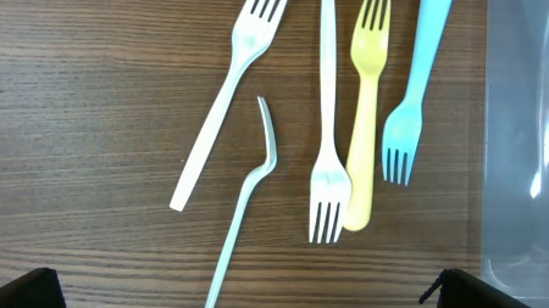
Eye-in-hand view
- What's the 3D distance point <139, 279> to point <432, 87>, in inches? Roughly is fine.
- Around 9 inches, point to point.
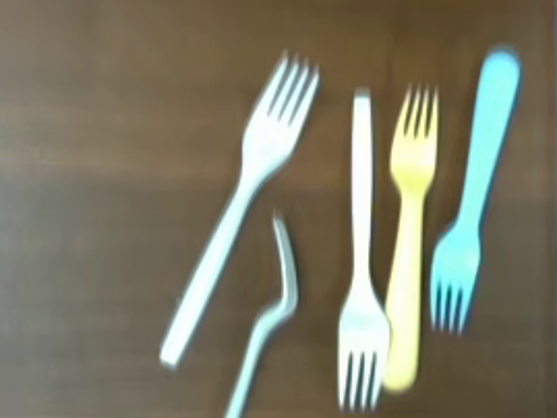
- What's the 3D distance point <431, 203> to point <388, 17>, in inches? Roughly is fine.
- Around 4 inches, point to point.
